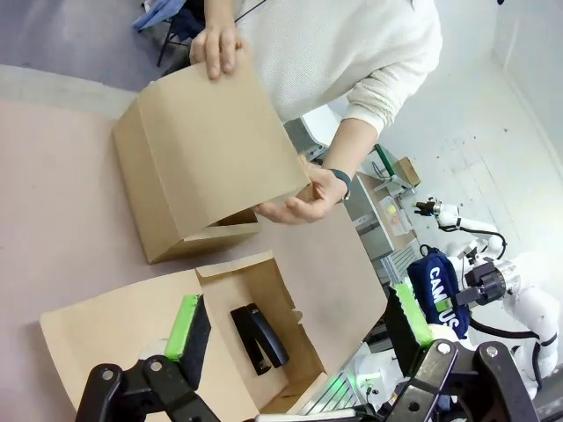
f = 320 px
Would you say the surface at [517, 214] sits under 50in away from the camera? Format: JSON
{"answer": false}
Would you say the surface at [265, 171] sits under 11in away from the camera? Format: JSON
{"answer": false}
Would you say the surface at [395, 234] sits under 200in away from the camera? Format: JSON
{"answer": true}
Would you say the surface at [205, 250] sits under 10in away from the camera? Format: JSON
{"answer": false}
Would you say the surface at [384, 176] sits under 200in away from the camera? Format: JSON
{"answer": true}
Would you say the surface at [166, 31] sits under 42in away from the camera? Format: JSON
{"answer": false}
